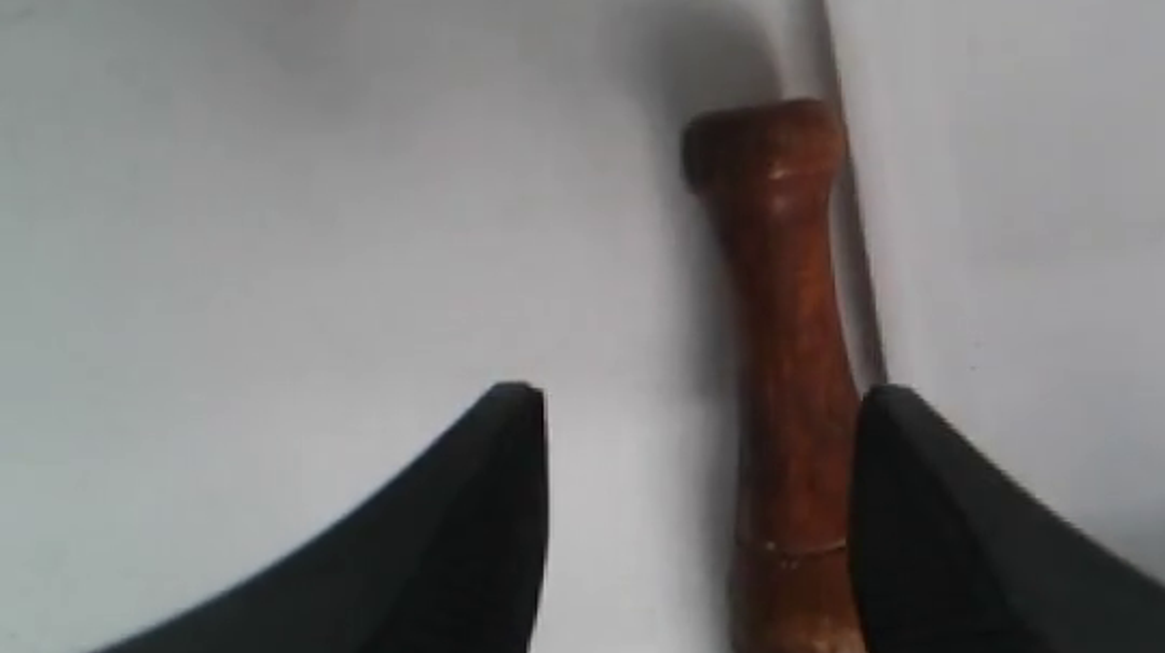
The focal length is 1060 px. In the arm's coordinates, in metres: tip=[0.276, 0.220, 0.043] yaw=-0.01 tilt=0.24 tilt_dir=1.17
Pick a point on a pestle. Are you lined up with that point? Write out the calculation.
Pestle: pixel (782, 395)
Going straight down, the gripper lands at: (660, 369)
Error right in the image ~ 0.016 m
Error up in the image ~ 0.002 m
Image right, in the arm's axes = (cos(yaw), sin(yaw)) = (cos(-0.01), sin(-0.01)) = (1.000, -0.010)
Image up, in the arm's axes = (-sin(yaw), cos(yaw)) = (0.010, 1.000)
Move = error right * image right + error up * image up = 0.016 * (1.000, -0.010) + 0.002 * (0.010, 1.000) = (0.016, 0.002) m
Target = tip + move = (0.276, 0.220) + (0.016, 0.002) = (0.292, 0.222) m
Length of the move = sqrt(0.016**2 + 0.002**2) = 0.016 m
Lined up (within 0.02 m)? 0.016 < 0.02, so yes
